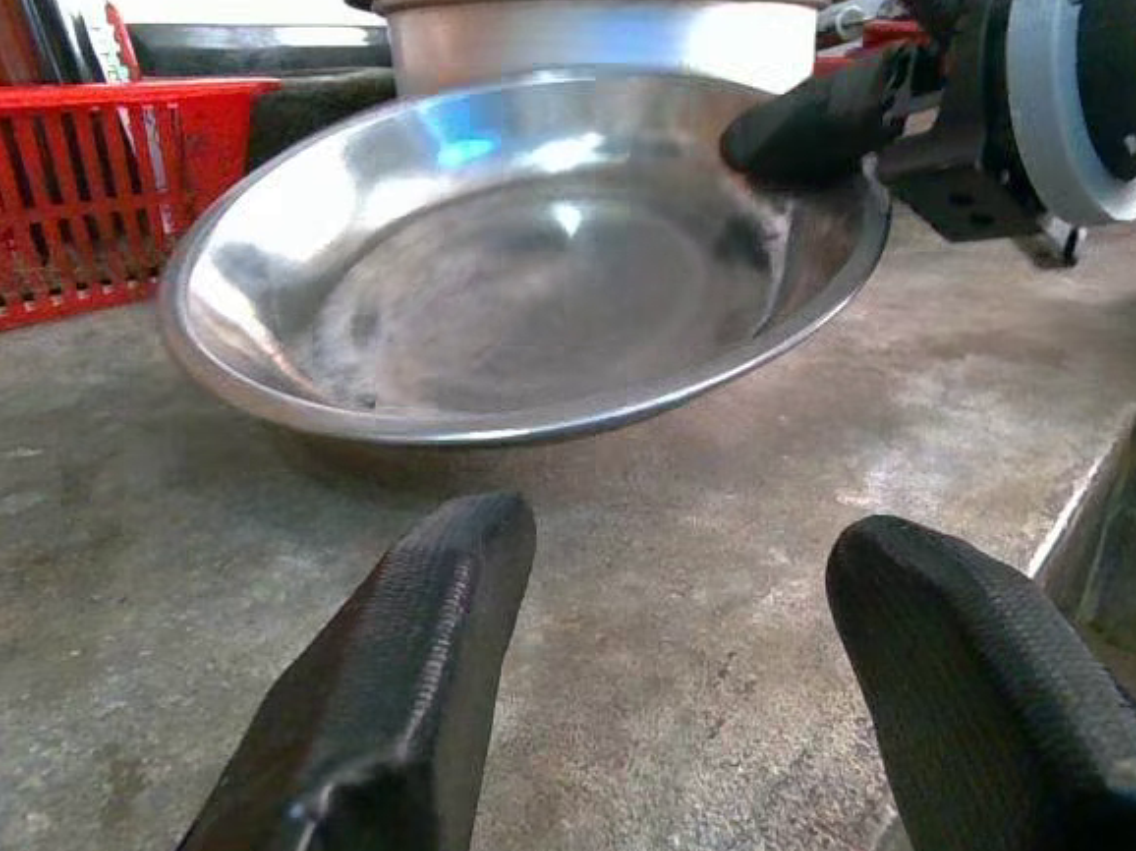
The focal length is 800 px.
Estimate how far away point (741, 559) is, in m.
0.16
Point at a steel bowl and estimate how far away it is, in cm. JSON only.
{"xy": [466, 26], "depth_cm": 31.3}
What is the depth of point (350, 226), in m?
0.26
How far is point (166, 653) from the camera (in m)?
0.14
